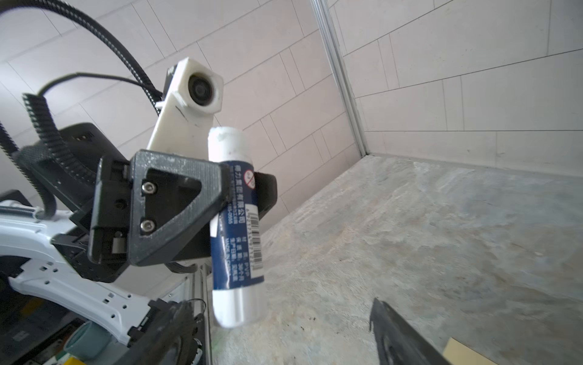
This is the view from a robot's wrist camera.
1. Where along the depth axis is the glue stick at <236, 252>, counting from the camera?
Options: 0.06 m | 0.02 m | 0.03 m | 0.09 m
0.09 m
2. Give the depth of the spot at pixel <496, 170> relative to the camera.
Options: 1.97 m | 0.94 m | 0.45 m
0.45 m
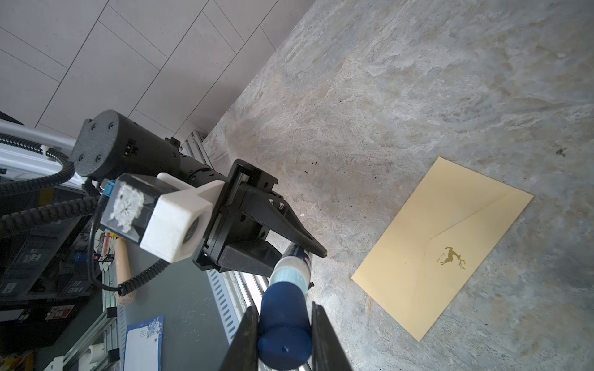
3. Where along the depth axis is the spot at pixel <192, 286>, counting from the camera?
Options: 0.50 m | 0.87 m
0.50 m
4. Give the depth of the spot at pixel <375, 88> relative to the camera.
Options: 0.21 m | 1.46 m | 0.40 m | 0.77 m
0.40 m
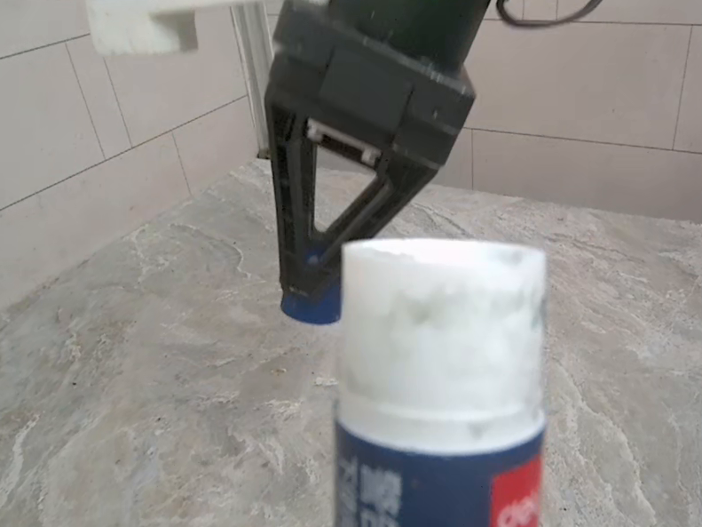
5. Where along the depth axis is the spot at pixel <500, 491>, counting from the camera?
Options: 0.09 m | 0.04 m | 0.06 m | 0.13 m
0.06 m
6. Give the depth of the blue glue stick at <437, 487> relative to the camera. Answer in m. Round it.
0.06 m.
